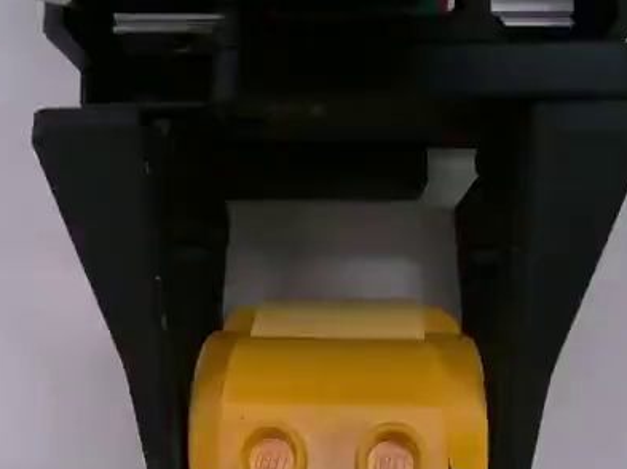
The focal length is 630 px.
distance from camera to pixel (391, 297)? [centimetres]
roughly 15.6cm
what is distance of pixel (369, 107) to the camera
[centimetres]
roughly 10.3cm
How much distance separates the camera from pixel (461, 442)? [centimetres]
roughly 9.1cm
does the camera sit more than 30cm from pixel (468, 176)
no
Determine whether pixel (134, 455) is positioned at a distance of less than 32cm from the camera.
yes
